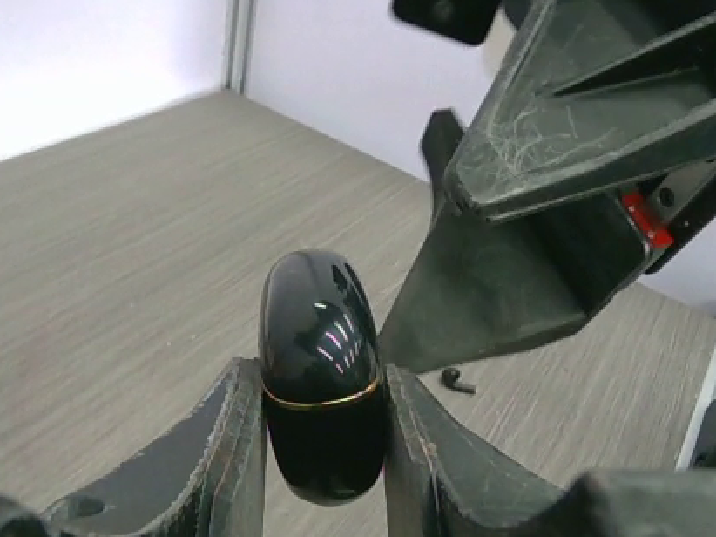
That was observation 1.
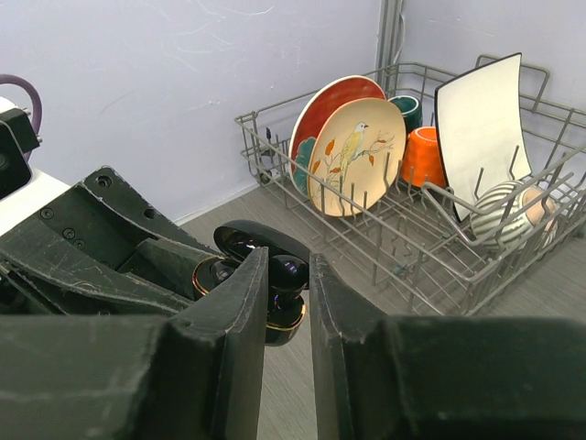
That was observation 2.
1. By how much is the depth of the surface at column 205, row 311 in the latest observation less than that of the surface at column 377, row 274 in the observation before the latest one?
596 mm
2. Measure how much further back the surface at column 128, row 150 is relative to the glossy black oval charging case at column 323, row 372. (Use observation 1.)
665 mm
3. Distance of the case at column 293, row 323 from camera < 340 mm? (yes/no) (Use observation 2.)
yes
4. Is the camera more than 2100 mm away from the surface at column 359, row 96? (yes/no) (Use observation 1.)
no
